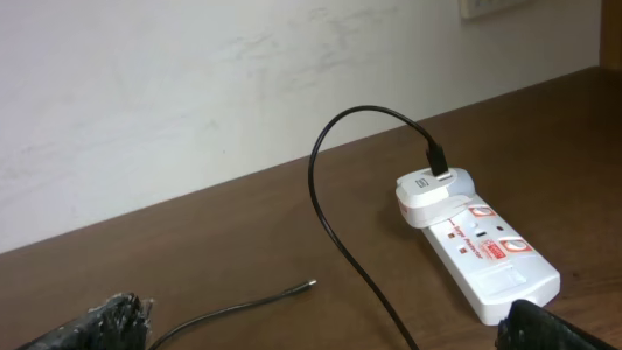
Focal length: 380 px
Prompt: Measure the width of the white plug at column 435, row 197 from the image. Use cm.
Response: 7.1

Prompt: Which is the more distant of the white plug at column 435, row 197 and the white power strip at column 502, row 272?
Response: white plug

